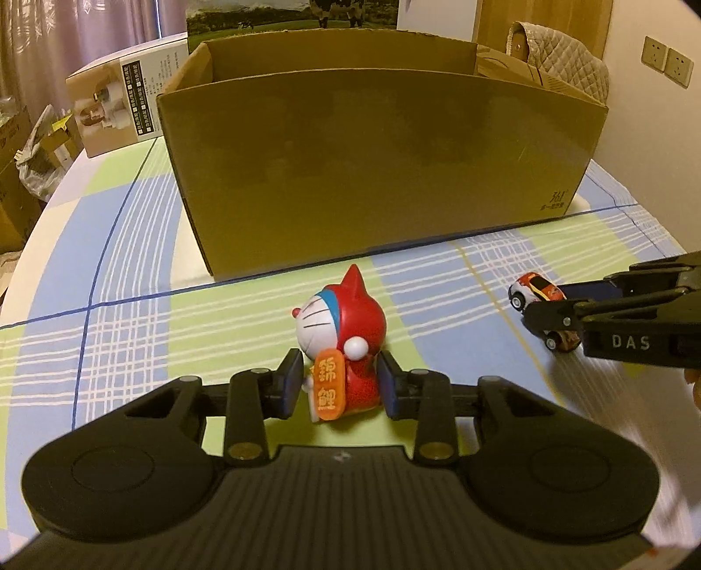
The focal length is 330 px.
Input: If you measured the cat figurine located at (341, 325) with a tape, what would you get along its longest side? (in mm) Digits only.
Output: 60
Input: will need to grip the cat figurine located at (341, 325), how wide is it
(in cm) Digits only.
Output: 4
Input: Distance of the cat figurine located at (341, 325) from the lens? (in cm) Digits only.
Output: 14
